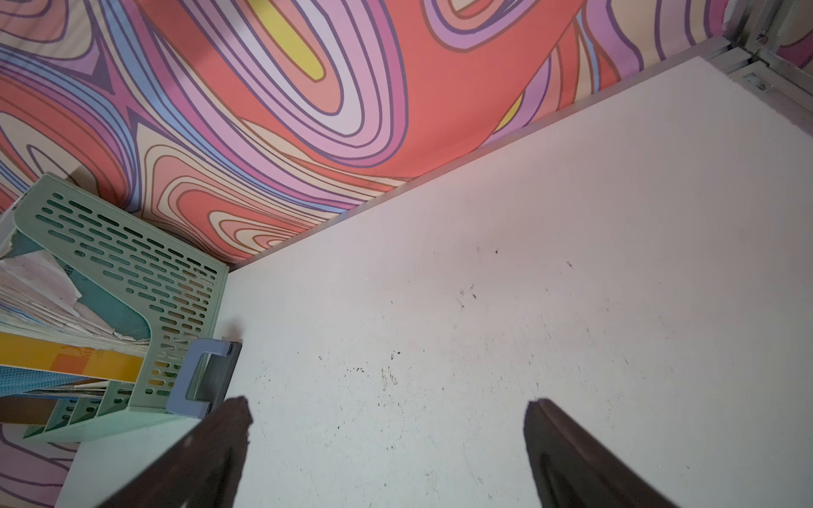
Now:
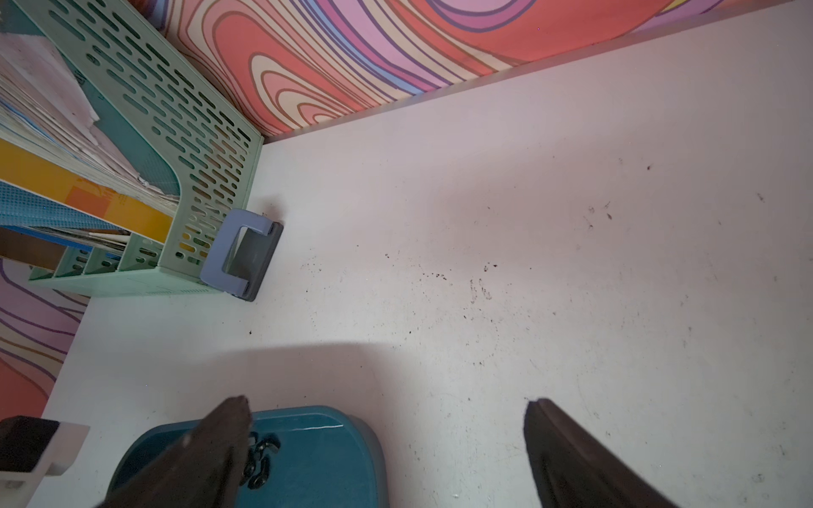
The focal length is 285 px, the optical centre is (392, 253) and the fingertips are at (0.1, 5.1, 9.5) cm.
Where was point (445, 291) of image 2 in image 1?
[363, 382]
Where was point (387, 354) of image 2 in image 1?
[321, 453]
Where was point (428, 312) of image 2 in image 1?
[352, 405]
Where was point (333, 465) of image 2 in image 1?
out of view
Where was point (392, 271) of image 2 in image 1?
[324, 372]
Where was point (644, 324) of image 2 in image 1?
[506, 386]
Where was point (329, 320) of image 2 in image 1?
[276, 427]
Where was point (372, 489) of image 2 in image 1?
out of view
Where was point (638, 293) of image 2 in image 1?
[499, 359]
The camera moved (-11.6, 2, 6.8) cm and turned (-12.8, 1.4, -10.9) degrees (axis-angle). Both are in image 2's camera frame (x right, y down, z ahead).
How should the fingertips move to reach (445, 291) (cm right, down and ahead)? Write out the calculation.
In image 1: (363, 382)
Lens distortion: small
With the camera's turn undone = (363, 382) rotated by (12.8, -1.4, 10.9) degrees = (342, 304)
Disparity in x = 342 − 445 = -103 px
Pixels from centre = 342 − 392 = -50 px
Depth = (focal length × move right − pixels from centre × move ahead) / disparity = (285 × (-11.6) − (-50) × 6.8) / (-103) = (-3306 − (-340)) / (-103) = -2966 / (-103) = 28.8 cm
Right of the camera ≈ 5.3 cm
Down from the camera ≈ 3.5 cm
Offset = (right, down, depth) − fingertips = (5.3, 3.5, 28.8) − (0.1, 5.1, 9.5) = (5.2, -1.6, 19.3) cm
Between the fingers? no
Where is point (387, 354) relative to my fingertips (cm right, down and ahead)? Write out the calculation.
In image 1: (321, 453)
Lens distortion: small
With the camera's turn undone = (321, 453) rotated by (12.8, -1.4, 10.9) degrees = (295, 356)
Disparity in x = 295 − 387 = -92 px
Pixels from centre = 295 − 392 = -97 px
Depth = (focal length × move right − pixels from centre × move ahead) / disparity = (285 × (-11.6) − (-97) × 6.8) / (-92) = (-3306 − (-659.6)) / (-92) = -2646.4 / (-92) = 28.8 cm
Right of the camera ≈ -0.5 cm
Down from the camera ≈ 9.6 cm
Offset = (right, down, depth) − fingertips = (-0.5, 9.6, 28.8) − (0.1, 5.1, 9.5) = (-0.6, 4.5, 19.3) cm
Between the fingers? no
